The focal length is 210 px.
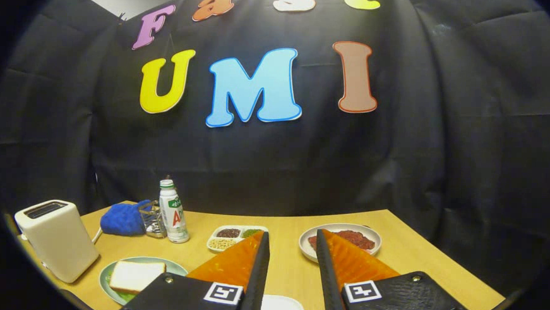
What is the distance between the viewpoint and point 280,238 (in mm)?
529

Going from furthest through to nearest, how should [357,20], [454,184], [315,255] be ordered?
[357,20] > [454,184] > [315,255]

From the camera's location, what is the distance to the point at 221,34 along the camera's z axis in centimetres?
71.5

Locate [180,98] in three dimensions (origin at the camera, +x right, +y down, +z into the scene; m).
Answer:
(-0.389, -0.257, 0.750)

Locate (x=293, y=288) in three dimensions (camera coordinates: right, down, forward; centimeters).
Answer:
(2.7, 28.5, 30.8)

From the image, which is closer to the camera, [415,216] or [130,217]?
[130,217]

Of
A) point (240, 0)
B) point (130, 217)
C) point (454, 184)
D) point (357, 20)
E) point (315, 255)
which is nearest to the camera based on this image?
point (315, 255)

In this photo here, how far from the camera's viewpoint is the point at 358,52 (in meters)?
0.623

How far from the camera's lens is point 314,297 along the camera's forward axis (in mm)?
275

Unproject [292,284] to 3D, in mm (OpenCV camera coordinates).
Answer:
(26, 284, 322)

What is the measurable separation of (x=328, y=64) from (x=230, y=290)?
2.447 ft

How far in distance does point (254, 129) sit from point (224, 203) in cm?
32.6

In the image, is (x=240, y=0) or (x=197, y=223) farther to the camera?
(x=240, y=0)

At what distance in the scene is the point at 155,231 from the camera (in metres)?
0.495

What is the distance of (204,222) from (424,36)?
1.218 metres

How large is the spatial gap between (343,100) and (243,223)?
57.4cm

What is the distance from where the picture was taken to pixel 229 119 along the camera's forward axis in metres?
0.710

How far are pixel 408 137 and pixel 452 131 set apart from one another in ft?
0.637

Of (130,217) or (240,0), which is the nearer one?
(130,217)

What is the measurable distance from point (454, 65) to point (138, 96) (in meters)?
1.375

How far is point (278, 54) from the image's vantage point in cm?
66.6

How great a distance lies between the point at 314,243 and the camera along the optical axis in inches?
17.86

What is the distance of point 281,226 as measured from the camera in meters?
0.610
